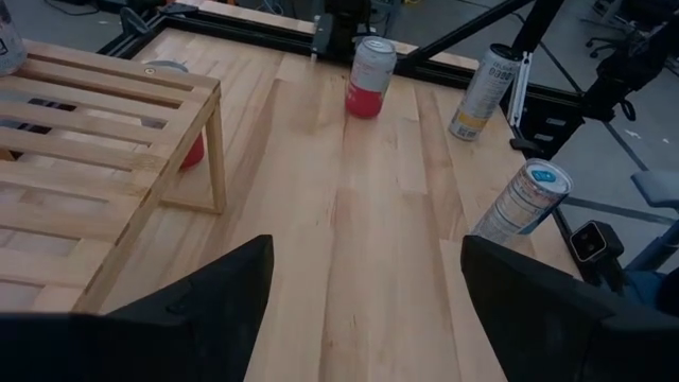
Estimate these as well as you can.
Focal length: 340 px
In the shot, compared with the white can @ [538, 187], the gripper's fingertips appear lower.
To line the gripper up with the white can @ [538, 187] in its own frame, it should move 18.8 cm to the right and 5.6 cm down.
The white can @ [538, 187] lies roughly 30.4 cm from the fingertips.
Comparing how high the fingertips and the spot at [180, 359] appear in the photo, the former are higher.
